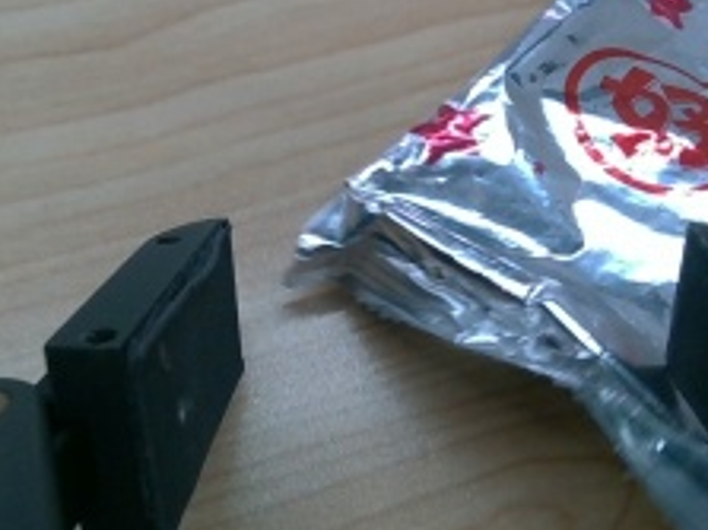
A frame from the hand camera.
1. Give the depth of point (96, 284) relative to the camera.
Its depth is about 11.8 centimeters.
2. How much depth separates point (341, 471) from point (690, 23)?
The gap is 4.6 centimeters.
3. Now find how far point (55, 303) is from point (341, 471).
It comes to 5.4 centimeters.
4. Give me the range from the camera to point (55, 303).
The depth is 11.6 centimeters.
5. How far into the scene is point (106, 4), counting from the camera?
Approximately 14.5 centimeters.
